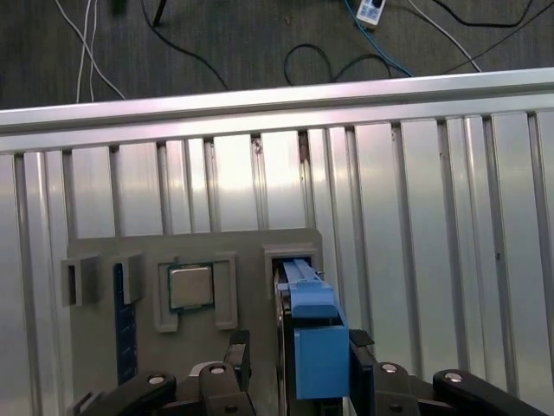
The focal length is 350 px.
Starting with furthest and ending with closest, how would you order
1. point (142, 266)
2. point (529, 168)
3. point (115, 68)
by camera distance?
point (115, 68) → point (529, 168) → point (142, 266)

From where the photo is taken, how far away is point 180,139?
293 millimetres

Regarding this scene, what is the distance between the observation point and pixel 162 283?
27.0cm

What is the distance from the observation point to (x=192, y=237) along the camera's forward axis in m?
0.28

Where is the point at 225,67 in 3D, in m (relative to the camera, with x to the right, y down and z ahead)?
(-0.164, -0.482, 1.140)

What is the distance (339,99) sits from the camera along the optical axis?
11.53 inches

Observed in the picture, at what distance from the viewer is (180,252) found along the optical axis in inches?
10.93

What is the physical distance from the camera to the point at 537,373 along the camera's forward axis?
0.957ft

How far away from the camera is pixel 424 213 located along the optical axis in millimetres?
294

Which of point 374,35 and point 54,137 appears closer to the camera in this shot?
point 54,137

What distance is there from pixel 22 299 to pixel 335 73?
1.10 meters

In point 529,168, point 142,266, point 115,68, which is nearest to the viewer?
point 142,266

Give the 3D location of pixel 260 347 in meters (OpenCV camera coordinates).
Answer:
(-0.012, 0.109, 0.276)

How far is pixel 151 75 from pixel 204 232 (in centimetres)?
103.2

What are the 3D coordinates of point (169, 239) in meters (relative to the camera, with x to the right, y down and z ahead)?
(-0.086, 0.023, 0.280)

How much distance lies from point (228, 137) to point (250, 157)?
2.5 cm

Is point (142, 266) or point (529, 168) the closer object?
point (142, 266)

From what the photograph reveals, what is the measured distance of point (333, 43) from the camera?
3.766 ft

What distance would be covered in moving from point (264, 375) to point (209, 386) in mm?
193

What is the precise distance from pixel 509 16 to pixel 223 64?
99.9cm

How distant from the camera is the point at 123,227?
0.29m

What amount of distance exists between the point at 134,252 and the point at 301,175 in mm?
151

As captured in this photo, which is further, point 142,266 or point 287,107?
point 287,107
